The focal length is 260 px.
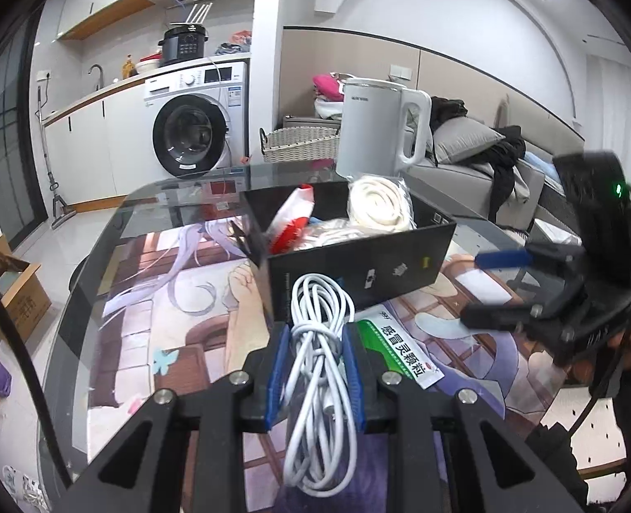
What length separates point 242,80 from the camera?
1.044 metres

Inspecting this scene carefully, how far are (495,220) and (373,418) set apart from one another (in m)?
1.761

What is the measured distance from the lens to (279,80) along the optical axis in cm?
148.5

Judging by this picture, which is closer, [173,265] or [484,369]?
[484,369]

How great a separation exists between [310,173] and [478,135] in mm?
1242

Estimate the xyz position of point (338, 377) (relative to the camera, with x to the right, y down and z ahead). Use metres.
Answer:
(0.010, 0.051, 0.099)

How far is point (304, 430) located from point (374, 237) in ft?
0.426

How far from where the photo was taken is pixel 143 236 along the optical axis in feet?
0.990

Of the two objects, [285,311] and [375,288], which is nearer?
[285,311]

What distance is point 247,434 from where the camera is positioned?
0.405 feet

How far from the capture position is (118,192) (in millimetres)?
1365

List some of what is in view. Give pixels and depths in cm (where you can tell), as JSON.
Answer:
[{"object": "black box", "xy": [359, 262], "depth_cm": 18.1}, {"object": "coiled white cable", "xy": [318, 374]}]

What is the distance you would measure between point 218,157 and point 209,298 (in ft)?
3.864

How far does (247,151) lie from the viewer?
1.311m

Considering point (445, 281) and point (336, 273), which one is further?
point (445, 281)

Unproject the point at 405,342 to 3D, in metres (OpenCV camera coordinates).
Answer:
(0.072, 0.069, 0.186)

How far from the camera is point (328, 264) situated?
0.168 m

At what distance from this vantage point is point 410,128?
1122 millimetres
